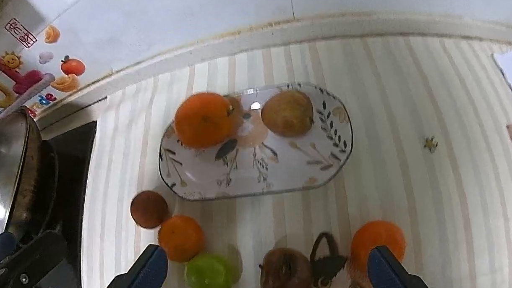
Q: To crop the yellow-brown fruit located at (287, 112) out of the photo while keeping the brown fruit located at (285, 274), which edge should you trim from: bottom or top?
A: Top
Q: Suppose the image were accidentally flipped left-to-right. On which side of centre would the dark reddish fruit located at (148, 208) then be, right or left?
A: Right
Q: Suppose the dark reddish fruit located at (148, 208) gets towed away from the brown fruit located at (285, 274). Which side of the dark reddish fruit located at (148, 208) is at the front, right or left?
A: Left
Q: Scanning the photo from top to bottom, which of the yellow-brown fruit located at (287, 112) or the green fruit located at (209, 274) would you reach last?
A: The green fruit
